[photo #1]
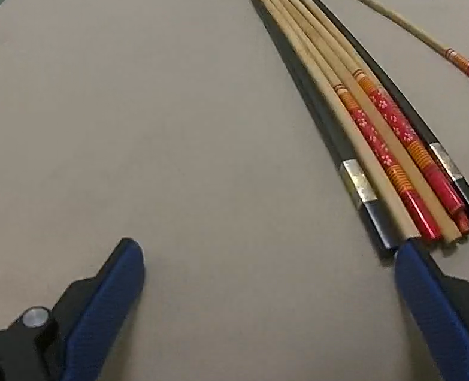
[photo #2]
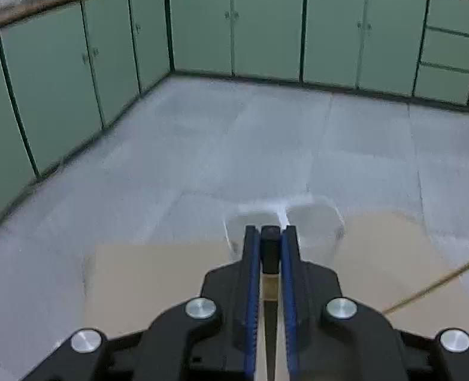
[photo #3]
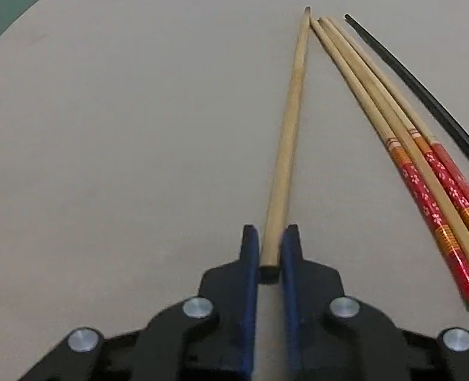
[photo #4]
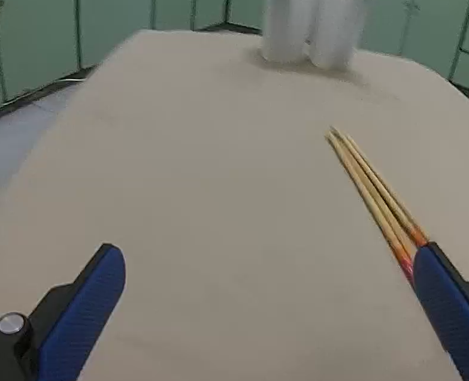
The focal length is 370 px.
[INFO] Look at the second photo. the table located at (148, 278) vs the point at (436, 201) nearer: table located at (148, 278)
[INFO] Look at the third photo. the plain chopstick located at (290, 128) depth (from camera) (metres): 0.17
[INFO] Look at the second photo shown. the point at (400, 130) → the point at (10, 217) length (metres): 2.01
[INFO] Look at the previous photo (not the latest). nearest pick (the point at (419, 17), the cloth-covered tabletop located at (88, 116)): cloth-covered tabletop located at (88, 116)
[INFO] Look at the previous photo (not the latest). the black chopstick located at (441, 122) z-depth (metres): 0.18
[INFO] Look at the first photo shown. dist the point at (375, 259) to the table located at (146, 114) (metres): 0.12
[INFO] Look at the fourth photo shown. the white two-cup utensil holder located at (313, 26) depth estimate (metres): 0.49
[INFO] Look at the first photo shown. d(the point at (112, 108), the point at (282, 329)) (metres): 0.13
